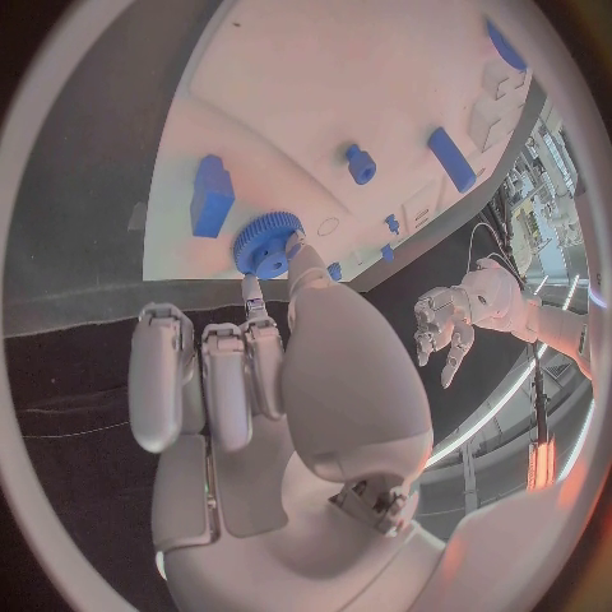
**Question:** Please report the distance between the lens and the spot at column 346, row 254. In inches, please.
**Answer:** 9.9 inches

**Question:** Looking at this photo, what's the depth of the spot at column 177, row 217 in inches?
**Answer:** 3.2 inches

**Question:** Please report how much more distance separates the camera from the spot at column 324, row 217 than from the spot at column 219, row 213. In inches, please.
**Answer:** 3.4 inches

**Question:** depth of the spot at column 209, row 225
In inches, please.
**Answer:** 2.5 inches

